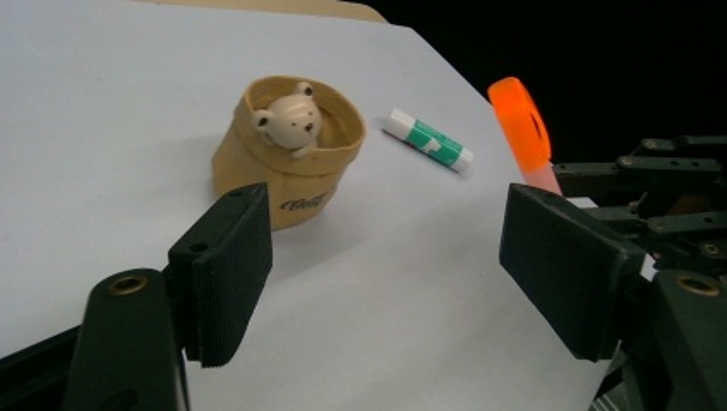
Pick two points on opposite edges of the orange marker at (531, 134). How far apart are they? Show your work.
Real size ~ 1.8 cm
Edges: (509, 145), (545, 129)
Size in the image = sqrt((545 - 509)**2 + (145 - 129)**2) = 39 px
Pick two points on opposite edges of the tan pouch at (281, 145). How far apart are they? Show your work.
Real size ~ 7.1 cm
Edges: (233, 117), (338, 179)
Size in the image = sqrt((338 - 233)**2 + (179 - 117)**2) = 122 px
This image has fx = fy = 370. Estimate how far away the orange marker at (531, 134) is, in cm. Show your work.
Depth = focal length * real size / size in the image = 370 * 1.8 / 39 = 17.1 cm
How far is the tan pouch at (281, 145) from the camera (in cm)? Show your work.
Depth = focal length * real size / size in the image = 370 * 7.1 / 122 = 21.5 cm
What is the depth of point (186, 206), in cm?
23.7
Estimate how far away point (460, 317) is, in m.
0.278
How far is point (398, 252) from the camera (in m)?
0.291
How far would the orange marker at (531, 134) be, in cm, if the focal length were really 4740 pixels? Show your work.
Depth = focal length * real size / size in the image = 4740 * 1.8 / 39 = 218.8 cm
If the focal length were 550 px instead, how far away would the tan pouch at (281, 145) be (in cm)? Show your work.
Depth = focal length * real size / size in the image = 550 * 7.1 / 122 = 32.0 cm
